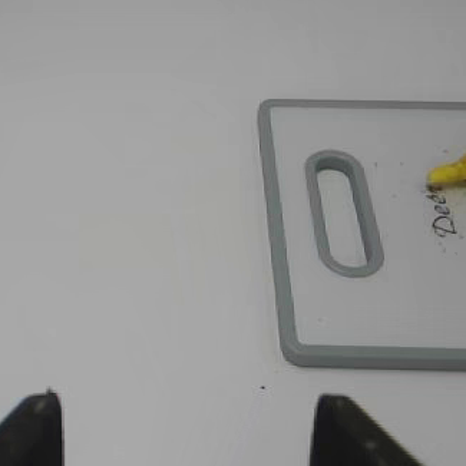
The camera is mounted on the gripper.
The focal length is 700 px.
The board located at (278, 268) appears at a camera distance of 42.6 cm.
In the left-right direction, the board located at (278, 268) is displaced from the claw by 5.9 cm right.
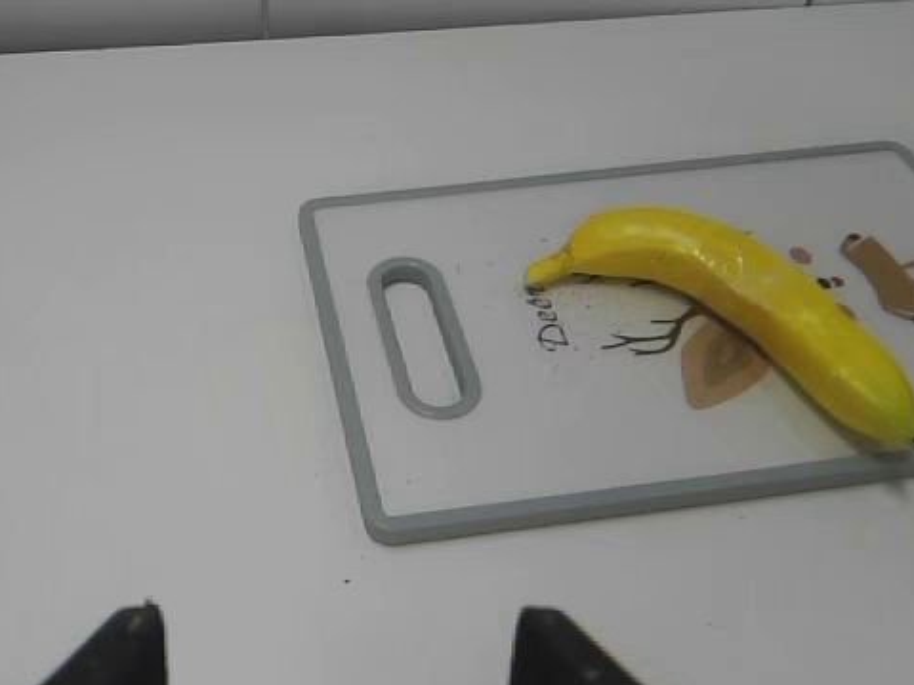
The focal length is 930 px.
The board located at (334, 344) appears at a camera distance of 45.8 cm.
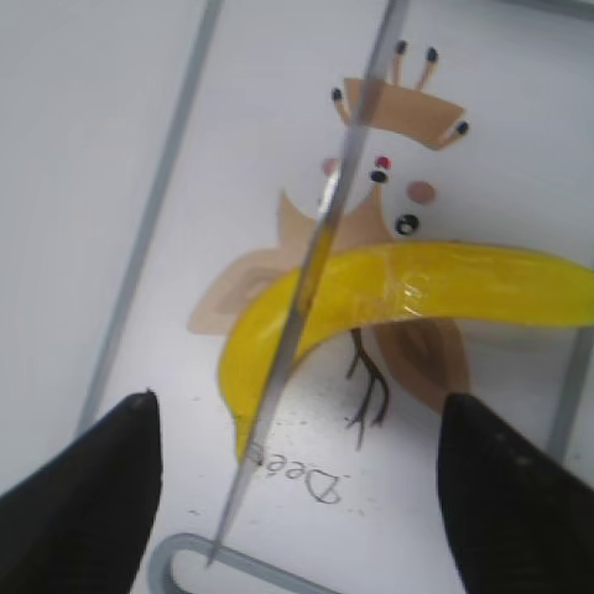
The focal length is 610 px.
The banana located at (446, 291) appears at a camera distance of 25.8 cm.
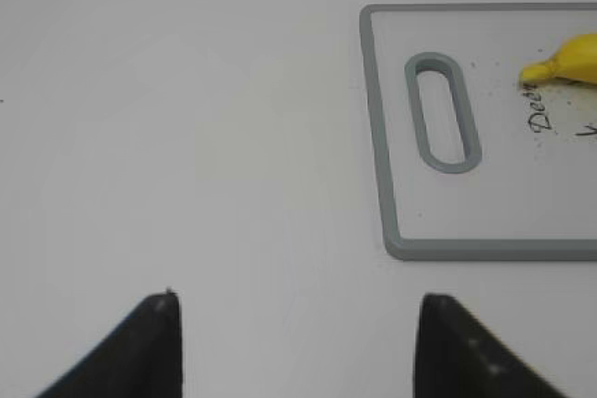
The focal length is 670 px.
The board located at (392, 188) appears at a camera distance of 41.3 cm.
